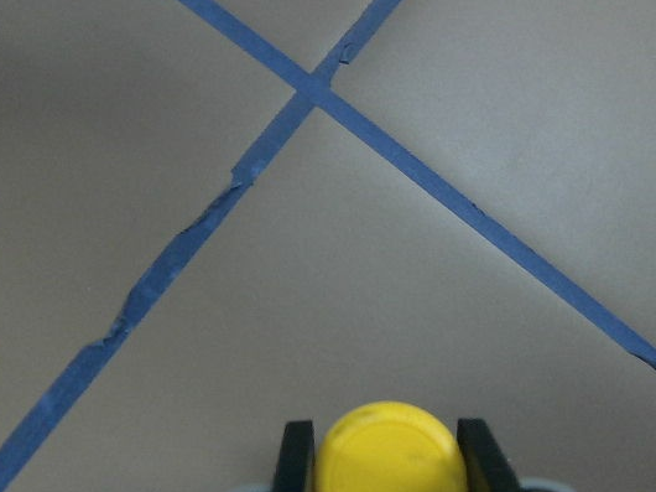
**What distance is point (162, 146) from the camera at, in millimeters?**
The depth is 226 mm.

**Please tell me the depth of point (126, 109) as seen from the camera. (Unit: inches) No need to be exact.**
9 in.

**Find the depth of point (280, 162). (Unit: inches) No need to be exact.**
9 in.

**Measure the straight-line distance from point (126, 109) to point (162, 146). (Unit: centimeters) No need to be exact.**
2 cm

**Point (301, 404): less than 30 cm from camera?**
yes

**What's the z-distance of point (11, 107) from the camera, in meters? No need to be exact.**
0.22 m.

